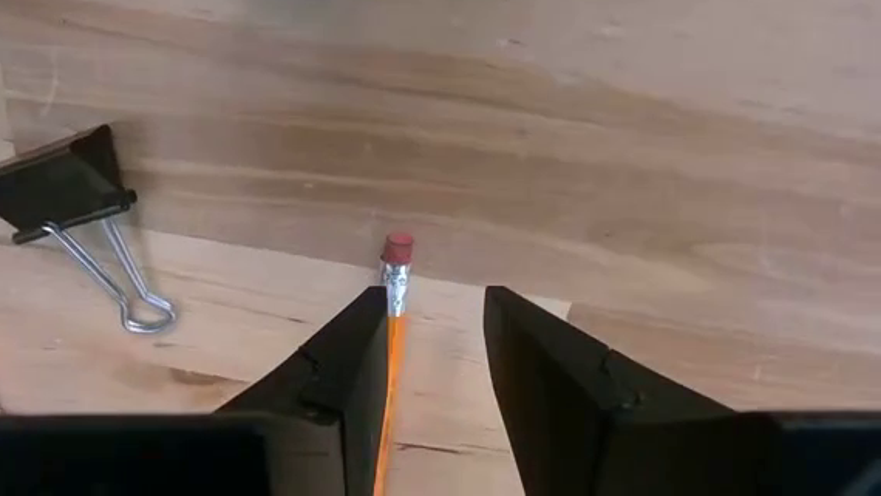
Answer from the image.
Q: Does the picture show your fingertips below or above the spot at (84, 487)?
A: The fingertips appear above the spot at (84, 487) in the picture.
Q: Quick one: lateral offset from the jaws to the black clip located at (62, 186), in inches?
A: The horizontal offset in the image from the tool tip to the black clip located at (62, 186) is 3.4 inches to the left.
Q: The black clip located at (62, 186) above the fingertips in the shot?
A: Yes.
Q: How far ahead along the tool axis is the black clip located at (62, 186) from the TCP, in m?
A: The approach depth from the fingertips to the black clip located at (62, 186) is about 0.013 meters.
